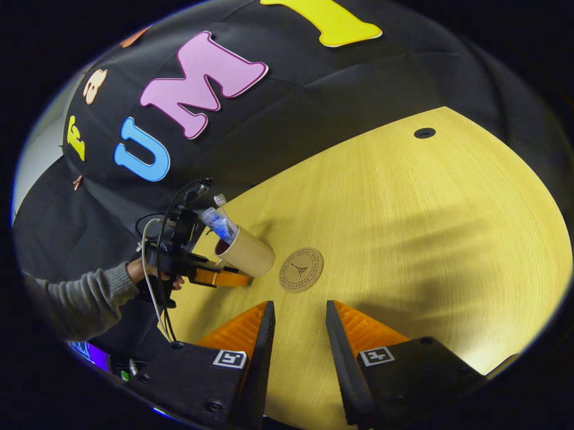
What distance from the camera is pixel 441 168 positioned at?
0.23 metres

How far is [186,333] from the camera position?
37.4cm

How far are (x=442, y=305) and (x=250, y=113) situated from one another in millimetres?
595

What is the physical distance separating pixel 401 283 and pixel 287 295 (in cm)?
17.0

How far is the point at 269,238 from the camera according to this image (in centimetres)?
43.0

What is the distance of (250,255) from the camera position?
1.073ft

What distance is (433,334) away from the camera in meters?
0.11

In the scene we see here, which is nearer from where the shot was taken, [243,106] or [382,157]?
[382,157]

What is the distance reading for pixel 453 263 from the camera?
0.14m

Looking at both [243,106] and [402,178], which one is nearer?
[402,178]

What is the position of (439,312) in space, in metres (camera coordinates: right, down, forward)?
(0.146, 0.105, 0.118)

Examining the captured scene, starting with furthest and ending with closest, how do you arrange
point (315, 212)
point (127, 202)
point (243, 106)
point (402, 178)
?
point (127, 202) > point (243, 106) > point (315, 212) > point (402, 178)

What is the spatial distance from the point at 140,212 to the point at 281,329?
44.99 inches

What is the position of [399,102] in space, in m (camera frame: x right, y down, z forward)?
(0.290, -0.339, 0.359)

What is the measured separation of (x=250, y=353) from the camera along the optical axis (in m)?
0.07

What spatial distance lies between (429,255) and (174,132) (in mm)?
721

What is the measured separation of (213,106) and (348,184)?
17.16 inches

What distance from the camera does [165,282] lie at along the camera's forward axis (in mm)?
265

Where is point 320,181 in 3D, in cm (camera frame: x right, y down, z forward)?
(8.0, -9.1, 45.5)

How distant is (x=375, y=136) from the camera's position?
0.43m

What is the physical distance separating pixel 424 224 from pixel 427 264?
61 mm

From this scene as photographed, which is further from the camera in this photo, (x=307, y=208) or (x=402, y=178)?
(x=307, y=208)

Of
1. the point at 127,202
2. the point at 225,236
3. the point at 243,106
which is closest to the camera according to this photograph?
the point at 225,236
